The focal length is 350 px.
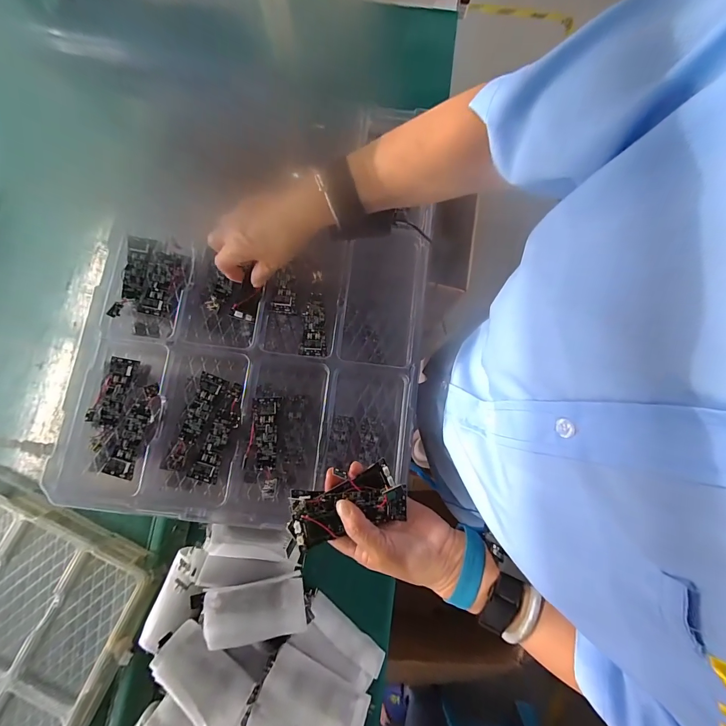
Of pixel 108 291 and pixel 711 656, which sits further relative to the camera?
pixel 108 291

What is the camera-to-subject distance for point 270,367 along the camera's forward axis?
1.416ft

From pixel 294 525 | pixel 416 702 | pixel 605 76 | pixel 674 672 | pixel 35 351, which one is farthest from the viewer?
pixel 416 702

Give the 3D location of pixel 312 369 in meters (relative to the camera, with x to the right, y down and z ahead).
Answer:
(-0.063, 0.008, 0.434)

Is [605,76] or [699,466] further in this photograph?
[605,76]

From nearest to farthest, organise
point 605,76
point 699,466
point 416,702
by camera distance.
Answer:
1. point 699,466
2. point 605,76
3. point 416,702

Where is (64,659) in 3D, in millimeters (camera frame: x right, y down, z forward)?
(-396, 394, 463)

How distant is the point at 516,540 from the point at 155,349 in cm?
44.2

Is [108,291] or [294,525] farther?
[108,291]

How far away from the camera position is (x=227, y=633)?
41.4 centimetres

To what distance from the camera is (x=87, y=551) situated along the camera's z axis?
0.466 meters

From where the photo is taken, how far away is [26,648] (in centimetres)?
45.7

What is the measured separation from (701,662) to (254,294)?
1.498 feet

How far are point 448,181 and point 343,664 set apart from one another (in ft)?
1.862

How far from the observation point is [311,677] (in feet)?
1.375

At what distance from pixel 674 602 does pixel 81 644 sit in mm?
662

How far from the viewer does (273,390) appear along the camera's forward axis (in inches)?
17.07

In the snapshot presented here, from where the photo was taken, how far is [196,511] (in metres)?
0.397

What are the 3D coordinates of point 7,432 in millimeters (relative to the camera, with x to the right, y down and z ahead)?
(-545, 106, 535)

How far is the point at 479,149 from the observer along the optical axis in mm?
282

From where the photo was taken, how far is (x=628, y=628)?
17.9 cm

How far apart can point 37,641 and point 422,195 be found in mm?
727

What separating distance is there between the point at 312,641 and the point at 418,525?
0.853 feet
